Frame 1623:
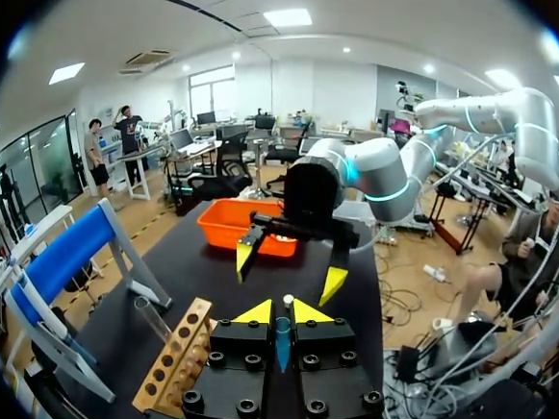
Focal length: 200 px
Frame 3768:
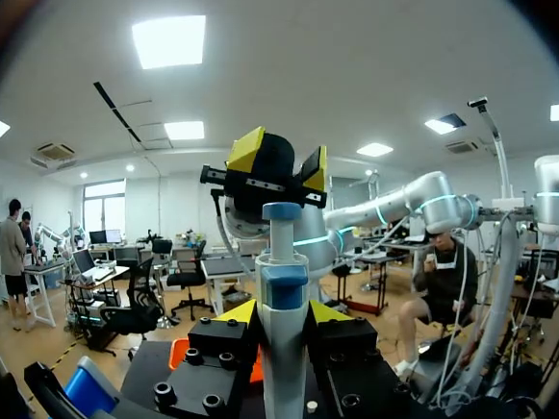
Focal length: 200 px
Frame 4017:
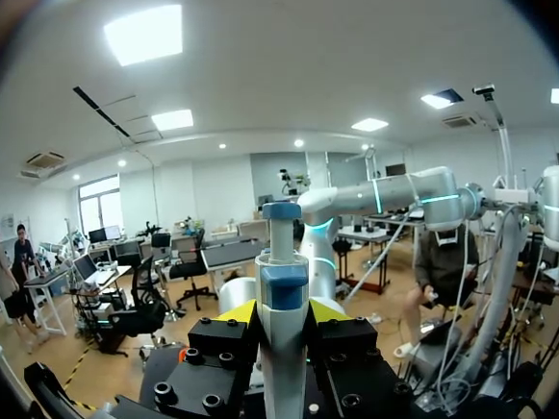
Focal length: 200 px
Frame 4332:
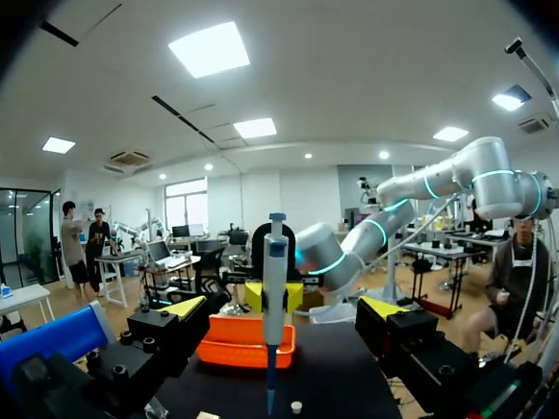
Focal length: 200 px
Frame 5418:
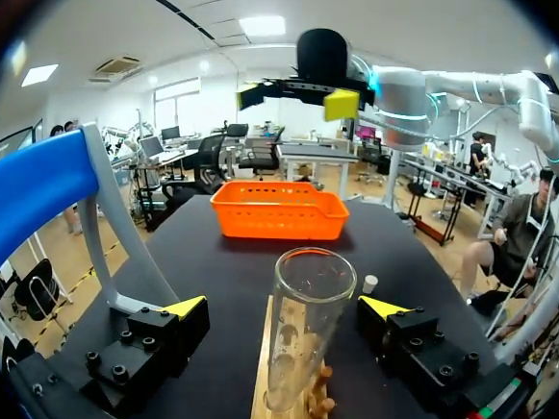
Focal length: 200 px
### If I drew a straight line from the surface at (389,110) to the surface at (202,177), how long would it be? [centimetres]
Just about 139 cm.

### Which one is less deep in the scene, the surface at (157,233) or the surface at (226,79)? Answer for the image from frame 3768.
It looks like the surface at (226,79) is nearer.

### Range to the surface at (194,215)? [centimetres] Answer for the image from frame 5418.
It's roughly 54 cm from the lens.

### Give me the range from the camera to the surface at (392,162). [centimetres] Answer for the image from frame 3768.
About 489 cm from the camera.

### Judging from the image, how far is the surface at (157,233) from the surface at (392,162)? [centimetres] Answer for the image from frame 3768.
Roughly 643 cm.

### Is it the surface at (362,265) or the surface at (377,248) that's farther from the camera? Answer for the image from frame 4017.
It would be the surface at (377,248).

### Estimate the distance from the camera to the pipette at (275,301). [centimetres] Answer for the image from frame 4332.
The depth is 19 cm.

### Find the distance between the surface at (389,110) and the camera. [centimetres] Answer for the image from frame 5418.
Somewhere near 31 cm.

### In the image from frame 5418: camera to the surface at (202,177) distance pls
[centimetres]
146 cm or so.

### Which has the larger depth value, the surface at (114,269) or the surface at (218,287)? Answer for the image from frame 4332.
It's the surface at (114,269).

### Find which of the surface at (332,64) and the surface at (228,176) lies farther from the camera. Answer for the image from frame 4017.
It's the surface at (228,176).

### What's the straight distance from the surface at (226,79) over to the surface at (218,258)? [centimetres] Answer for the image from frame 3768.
~202 cm

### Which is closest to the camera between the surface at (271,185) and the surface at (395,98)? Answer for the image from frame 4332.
The surface at (395,98), I think.

